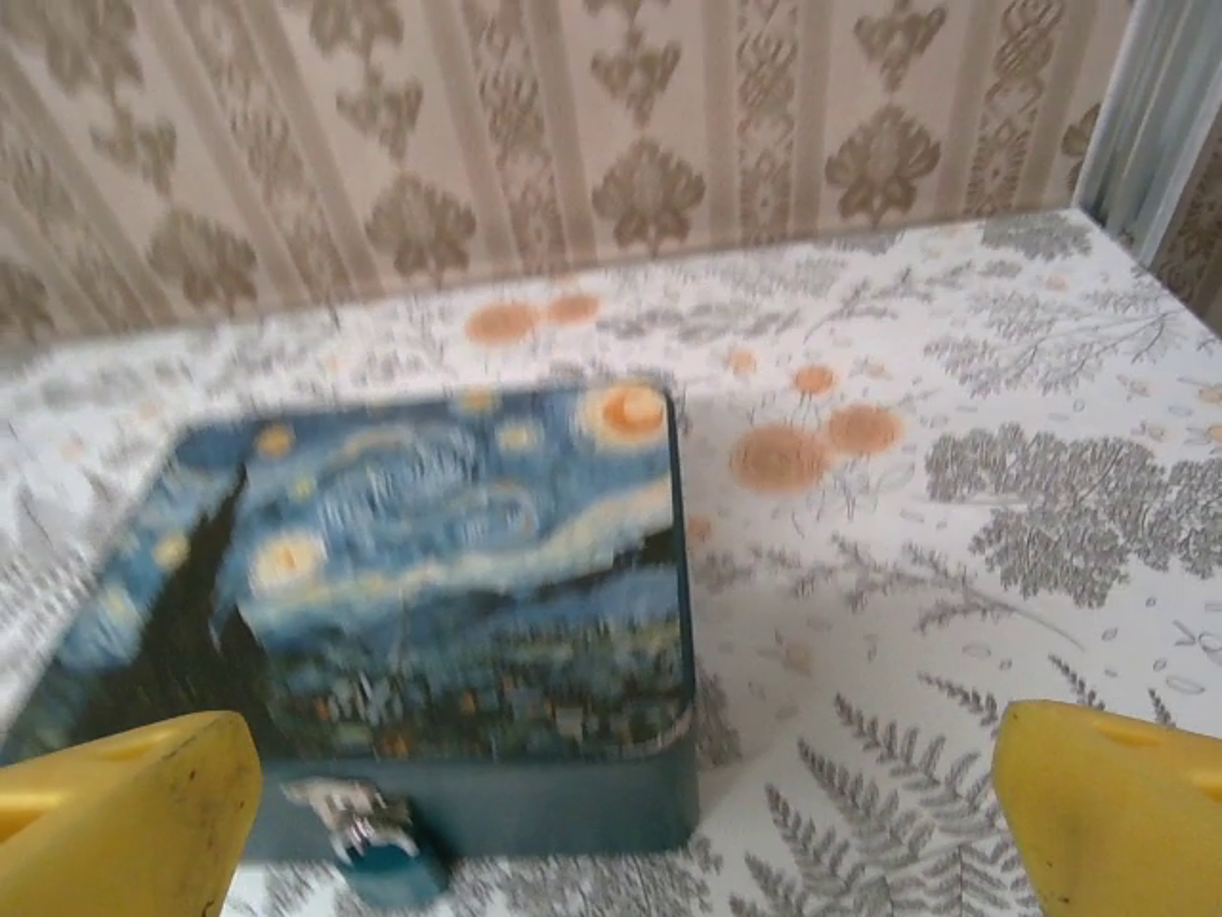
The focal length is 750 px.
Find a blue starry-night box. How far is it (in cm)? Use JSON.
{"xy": [421, 574], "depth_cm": 20.2}
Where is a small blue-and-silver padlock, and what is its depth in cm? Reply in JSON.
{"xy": [373, 841], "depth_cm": 19.3}
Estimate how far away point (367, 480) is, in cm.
23.0
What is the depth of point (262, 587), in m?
0.206
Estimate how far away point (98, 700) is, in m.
0.187
